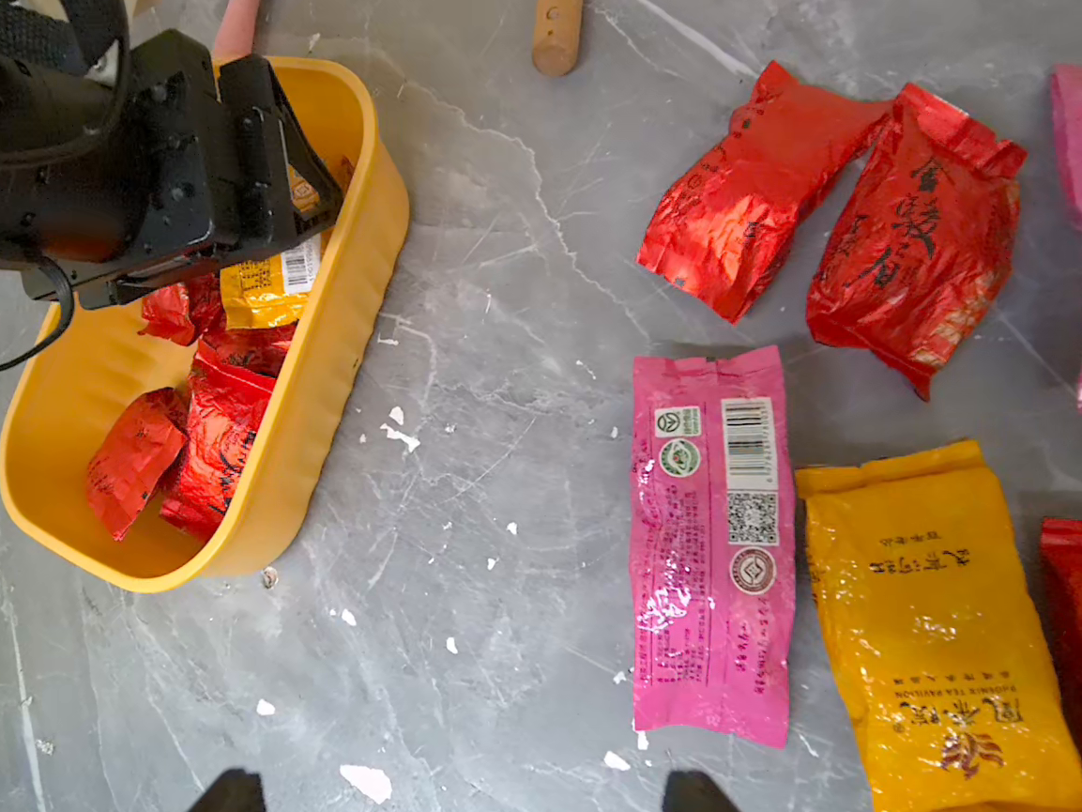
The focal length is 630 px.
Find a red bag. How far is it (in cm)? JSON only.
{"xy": [911, 278], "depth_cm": 22.1}
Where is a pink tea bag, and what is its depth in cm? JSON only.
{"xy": [710, 437], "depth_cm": 23.0}
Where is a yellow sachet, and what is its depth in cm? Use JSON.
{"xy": [930, 621], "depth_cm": 19.5}
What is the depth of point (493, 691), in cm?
27.3
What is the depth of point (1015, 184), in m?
0.232
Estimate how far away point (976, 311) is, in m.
0.226
